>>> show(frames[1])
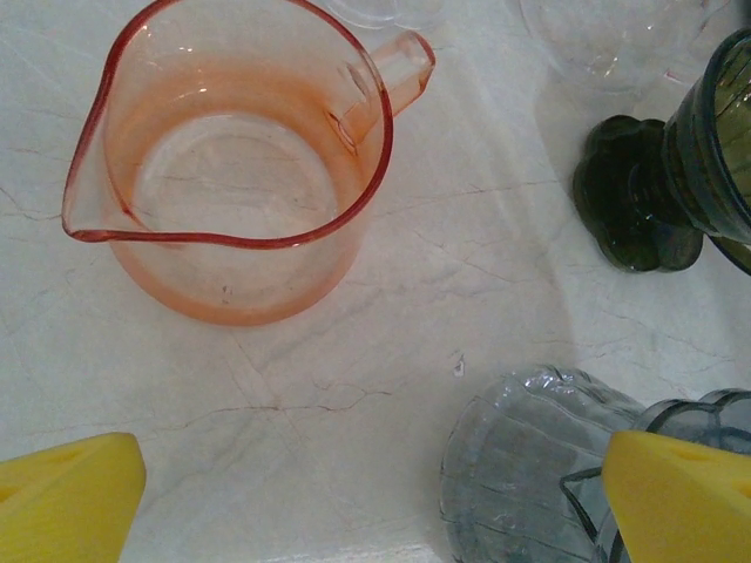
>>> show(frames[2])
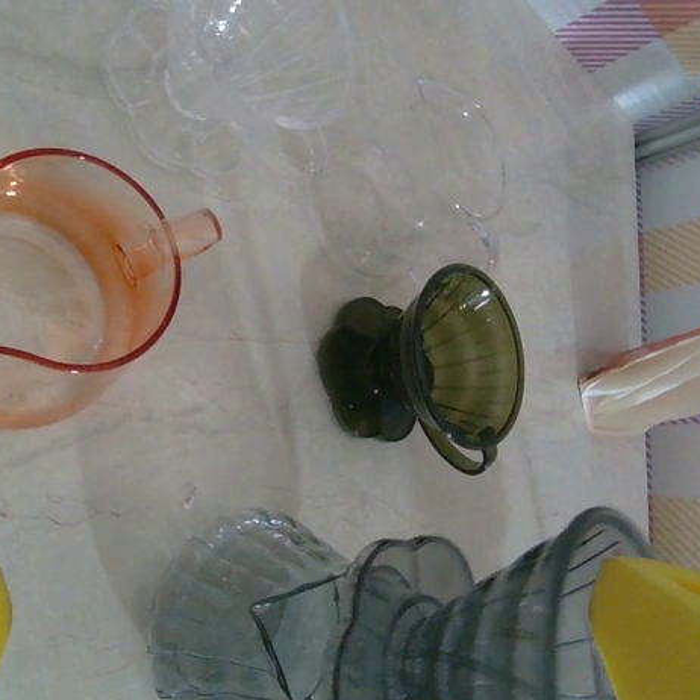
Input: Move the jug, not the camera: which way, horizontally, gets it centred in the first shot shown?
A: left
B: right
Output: B
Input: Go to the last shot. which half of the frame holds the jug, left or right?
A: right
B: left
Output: B
